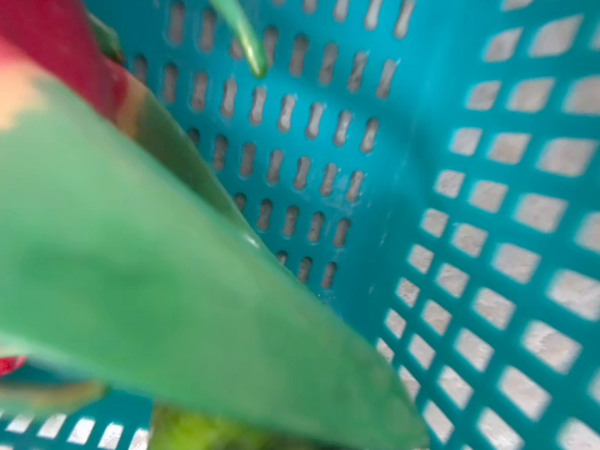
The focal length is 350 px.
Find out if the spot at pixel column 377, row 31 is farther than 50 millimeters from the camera Yes
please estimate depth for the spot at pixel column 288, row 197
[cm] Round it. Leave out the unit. 12
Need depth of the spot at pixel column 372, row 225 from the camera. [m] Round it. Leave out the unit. 0.12
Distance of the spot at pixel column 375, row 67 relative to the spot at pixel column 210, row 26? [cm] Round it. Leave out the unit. 5
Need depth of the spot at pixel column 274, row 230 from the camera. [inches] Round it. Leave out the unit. 5
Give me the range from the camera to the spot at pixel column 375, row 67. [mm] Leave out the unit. 108
